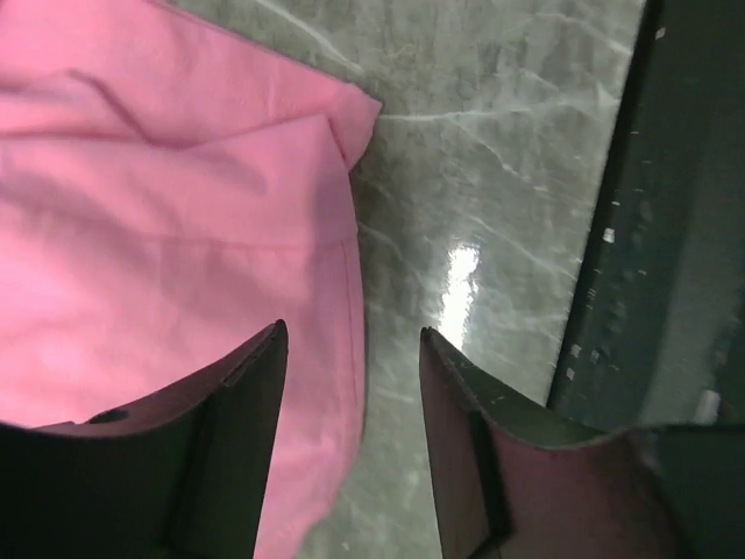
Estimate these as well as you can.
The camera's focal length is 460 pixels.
The left/right displacement of the pink cloth at <177, 212> relative to the tool tip is 67 millimeters left.
The fingertips would draw level with the pink cloth at <177, 212> after a forward move of 45 millimeters.
